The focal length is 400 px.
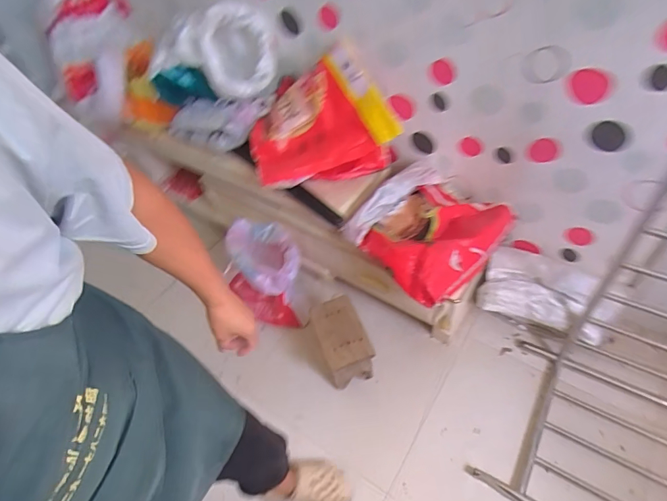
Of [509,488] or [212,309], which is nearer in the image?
[212,309]

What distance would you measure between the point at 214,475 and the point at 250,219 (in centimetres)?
105.8

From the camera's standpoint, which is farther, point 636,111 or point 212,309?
point 636,111

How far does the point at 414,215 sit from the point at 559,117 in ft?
1.585

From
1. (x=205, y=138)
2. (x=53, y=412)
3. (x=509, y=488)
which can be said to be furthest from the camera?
(x=205, y=138)

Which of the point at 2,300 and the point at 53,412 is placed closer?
the point at 2,300

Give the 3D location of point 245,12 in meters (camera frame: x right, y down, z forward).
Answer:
(-0.328, -0.889, 1.497)

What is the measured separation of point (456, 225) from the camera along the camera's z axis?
1.249 meters

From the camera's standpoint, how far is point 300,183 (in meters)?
1.260

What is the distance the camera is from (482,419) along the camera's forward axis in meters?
1.244

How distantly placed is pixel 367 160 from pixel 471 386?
80.9cm

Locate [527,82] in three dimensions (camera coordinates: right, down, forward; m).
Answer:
(0.522, -0.452, 1.065)

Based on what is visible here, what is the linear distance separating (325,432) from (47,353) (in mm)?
1117

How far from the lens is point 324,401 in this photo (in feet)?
4.344

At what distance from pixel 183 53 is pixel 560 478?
186.9 cm

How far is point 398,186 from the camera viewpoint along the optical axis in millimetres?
1253

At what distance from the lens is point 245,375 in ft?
4.505

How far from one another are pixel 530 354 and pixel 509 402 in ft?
0.609

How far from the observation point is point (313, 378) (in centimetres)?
136.7

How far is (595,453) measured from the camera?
1.151 meters

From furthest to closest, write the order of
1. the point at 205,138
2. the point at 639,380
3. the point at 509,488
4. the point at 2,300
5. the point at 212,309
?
the point at 205,138 → the point at 639,380 → the point at 509,488 → the point at 212,309 → the point at 2,300

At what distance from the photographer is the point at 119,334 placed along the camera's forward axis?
0.521m

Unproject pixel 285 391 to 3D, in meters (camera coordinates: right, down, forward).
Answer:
(-0.160, 0.472, 1.345)
